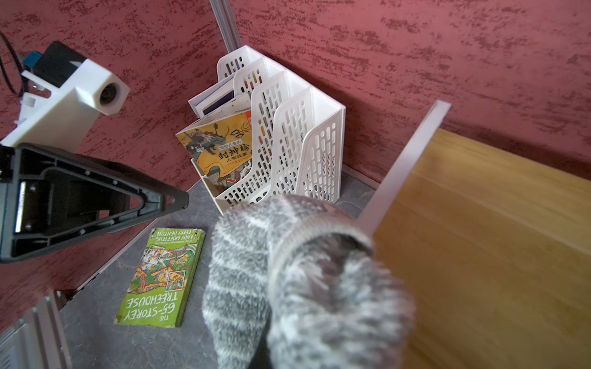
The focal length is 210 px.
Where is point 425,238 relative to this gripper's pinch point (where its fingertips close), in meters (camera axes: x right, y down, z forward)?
(0.094, -0.013, 0.051)

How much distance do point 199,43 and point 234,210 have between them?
58.3 cm

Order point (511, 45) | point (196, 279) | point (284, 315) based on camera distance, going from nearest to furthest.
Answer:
point (284, 315) < point (511, 45) < point (196, 279)

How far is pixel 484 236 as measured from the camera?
0.464ft

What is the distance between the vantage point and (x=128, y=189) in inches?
5.82

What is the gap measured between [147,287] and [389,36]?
662 millimetres

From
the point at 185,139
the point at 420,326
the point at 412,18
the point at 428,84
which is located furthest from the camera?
the point at 185,139

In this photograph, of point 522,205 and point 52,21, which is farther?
point 52,21

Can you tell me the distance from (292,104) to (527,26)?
0.294 metres

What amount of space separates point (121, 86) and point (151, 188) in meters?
0.102

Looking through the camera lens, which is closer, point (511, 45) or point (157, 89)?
point (511, 45)

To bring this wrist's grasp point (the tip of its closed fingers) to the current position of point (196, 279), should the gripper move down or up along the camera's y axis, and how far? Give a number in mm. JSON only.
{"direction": "down", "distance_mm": 168}

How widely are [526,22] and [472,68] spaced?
0.060 meters

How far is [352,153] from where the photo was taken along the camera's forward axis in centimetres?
57.1

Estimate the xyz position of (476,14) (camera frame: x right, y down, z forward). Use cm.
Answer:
(21.9, -18.4, 24.5)

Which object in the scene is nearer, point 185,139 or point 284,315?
point 284,315

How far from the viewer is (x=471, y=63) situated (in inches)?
10.96

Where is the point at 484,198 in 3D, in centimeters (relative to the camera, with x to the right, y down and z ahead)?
(14.5, 1.2, 15.5)

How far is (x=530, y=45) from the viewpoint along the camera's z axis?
0.767ft

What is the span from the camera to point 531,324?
0.114 m

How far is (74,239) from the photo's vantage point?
13.5 cm

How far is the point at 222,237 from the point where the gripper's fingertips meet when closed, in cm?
4.2

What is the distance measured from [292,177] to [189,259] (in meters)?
0.304

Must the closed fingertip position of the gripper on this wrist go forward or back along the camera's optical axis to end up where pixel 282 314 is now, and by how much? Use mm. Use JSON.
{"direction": "back", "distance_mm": 35}

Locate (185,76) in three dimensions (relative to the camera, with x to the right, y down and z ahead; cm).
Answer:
(-27.5, -25.1, 53.7)

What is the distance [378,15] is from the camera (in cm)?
31.4

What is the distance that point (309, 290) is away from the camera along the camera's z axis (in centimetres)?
6.0
